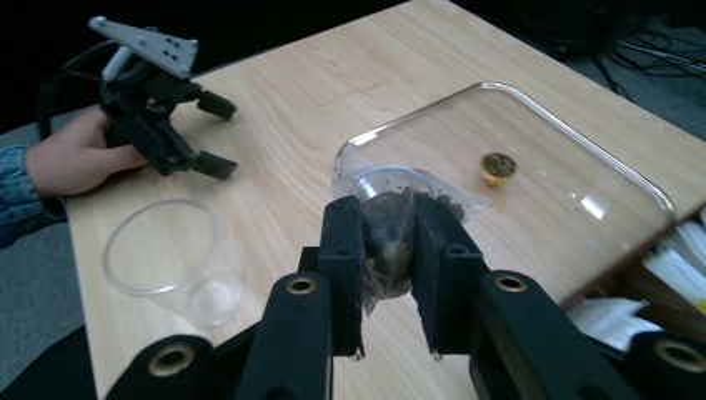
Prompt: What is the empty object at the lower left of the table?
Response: It is a clear plastic cup.

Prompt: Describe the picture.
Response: A black gripper holds a clear plastic bag over a wooden table with a clear cup, a clear rectangular tray with a small gold object, and a hand by another black gripper.

Prompt: I'd like to know the distance between point column 428, row 237 and the cup seen at column 162, row 257. [inches] Use a full sentence.
Response: Point column 428, row 237 and the cup seen at column 162, row 257 sit about 12.2 in from each other.

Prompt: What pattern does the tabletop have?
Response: The tabletop has a light wood-grain pattern.

